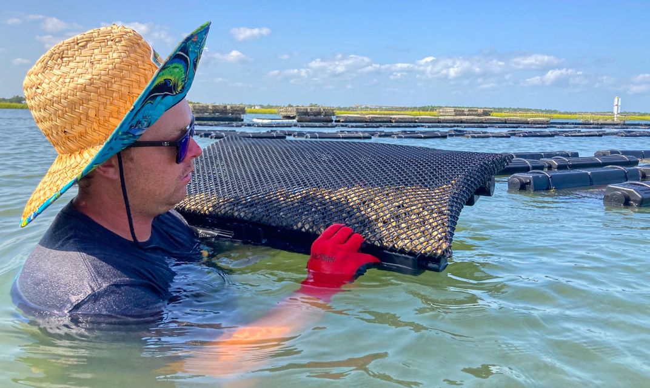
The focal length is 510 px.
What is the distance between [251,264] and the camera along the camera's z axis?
2895mm

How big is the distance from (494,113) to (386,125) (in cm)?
3111

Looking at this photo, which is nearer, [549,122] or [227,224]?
[227,224]

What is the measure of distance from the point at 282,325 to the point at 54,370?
80cm

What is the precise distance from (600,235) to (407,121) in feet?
82.6

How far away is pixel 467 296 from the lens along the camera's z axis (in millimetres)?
2488

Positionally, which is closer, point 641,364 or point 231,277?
point 641,364

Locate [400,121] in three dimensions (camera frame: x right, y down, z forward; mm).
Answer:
(4241, -4088, 28609)

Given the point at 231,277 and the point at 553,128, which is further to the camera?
the point at 553,128

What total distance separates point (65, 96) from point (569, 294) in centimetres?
241

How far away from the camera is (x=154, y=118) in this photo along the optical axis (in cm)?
163

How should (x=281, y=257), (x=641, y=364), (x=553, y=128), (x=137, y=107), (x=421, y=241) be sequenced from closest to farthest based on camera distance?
(x=137, y=107), (x=641, y=364), (x=421, y=241), (x=281, y=257), (x=553, y=128)

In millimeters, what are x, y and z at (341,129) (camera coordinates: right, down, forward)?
(710, -2838, 22484)

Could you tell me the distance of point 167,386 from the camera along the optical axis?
5.36 feet

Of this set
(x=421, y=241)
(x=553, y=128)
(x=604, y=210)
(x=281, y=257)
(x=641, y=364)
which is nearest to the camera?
(x=641, y=364)

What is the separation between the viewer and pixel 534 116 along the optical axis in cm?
4809

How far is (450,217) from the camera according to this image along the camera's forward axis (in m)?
2.66

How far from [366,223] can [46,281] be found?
1.55 m

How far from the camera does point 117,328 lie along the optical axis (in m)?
1.72

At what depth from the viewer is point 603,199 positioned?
580 centimetres

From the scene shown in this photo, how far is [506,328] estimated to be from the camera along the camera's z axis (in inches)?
83.1

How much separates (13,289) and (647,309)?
2.79 metres

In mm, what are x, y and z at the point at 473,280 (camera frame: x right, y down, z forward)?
(802, 466, 2756)
